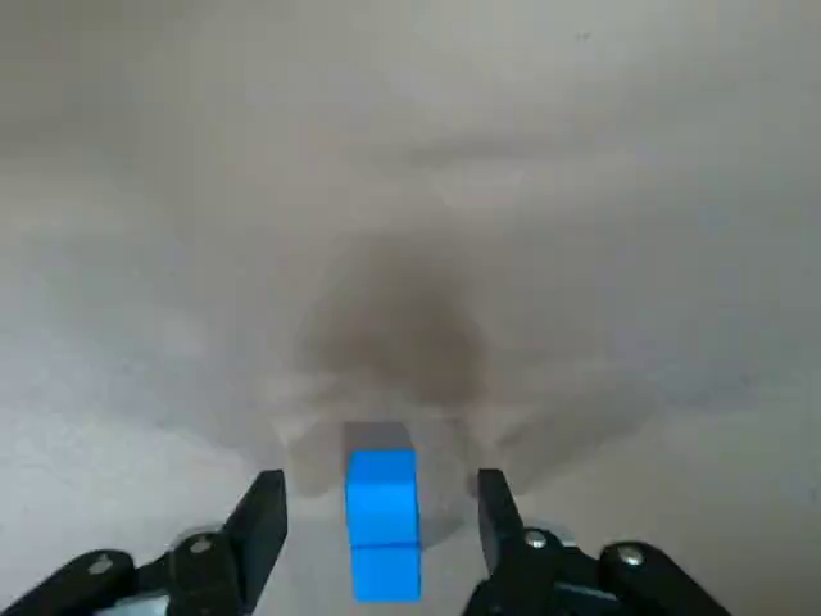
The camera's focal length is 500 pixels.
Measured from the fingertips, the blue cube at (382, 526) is 1.9 centimeters away.
